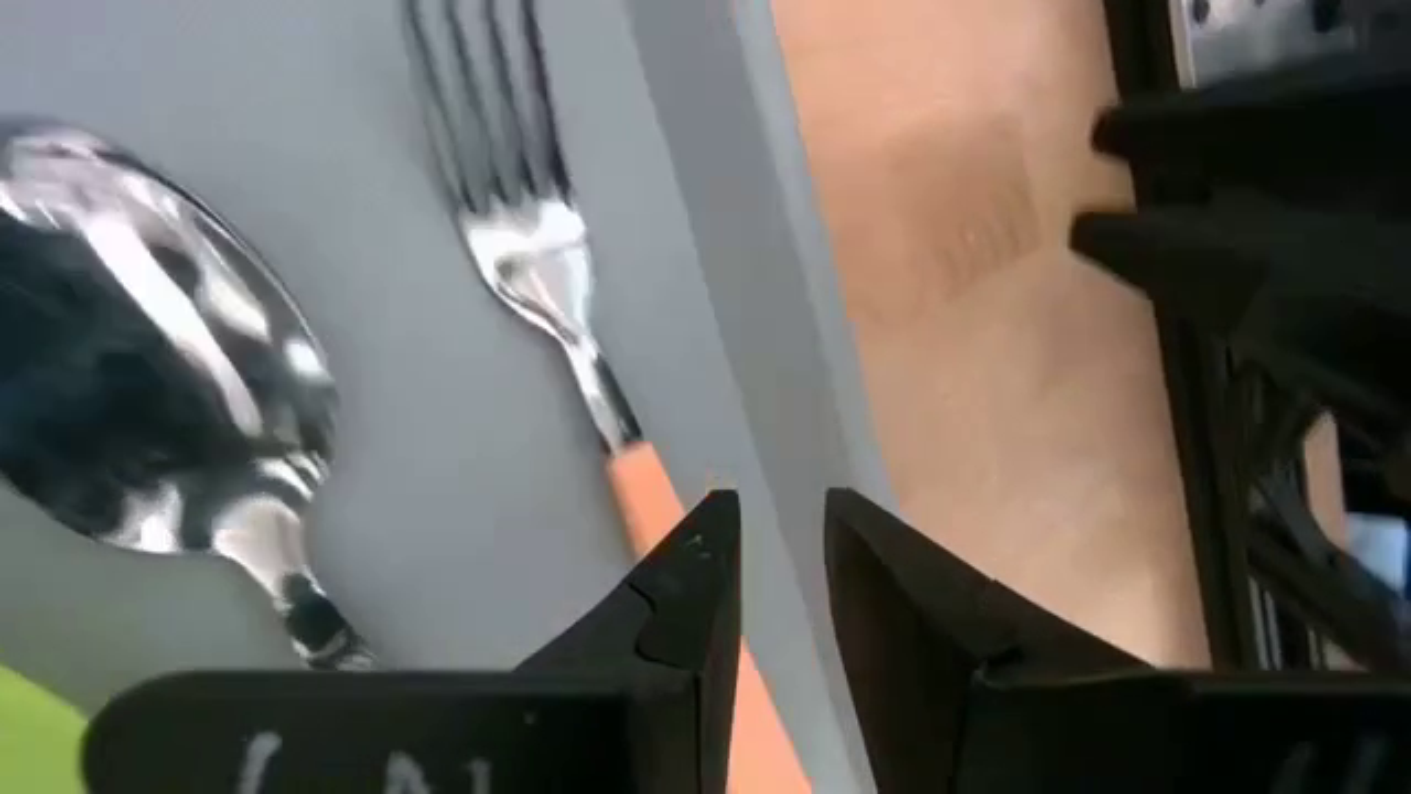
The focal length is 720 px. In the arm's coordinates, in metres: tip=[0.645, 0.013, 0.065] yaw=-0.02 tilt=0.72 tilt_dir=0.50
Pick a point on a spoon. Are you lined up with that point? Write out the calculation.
Spoon: pixel (168, 420)
Where the gripper would land if it went straight down: (598, 489)
Offset right in the image: about -0.074 m
Offset up in the image: about 0.017 m
Image right, in the arm's axes = (cos(yaw), sin(yaw)) = (cos(-0.02), sin(-0.02)) = (1.000, -0.020)
Image up, in the arm's axes = (-sin(yaw), cos(yaw)) = (0.020, 1.000)
Move = offset right * image right + offset up * image up = -0.074 * (1.000, -0.020) + 0.017 * (0.020, 1.000) = (-0.074, 0.018) m
Target = tip + move = (0.645, 0.013) + (-0.074, 0.018) = (0.571, 0.031) m
Distance to move = sqrt((-0.074)^2 + 0.018^2) = 0.076 m
Lined up (within 0.02 m)? 0.076 >= 0.02, so no
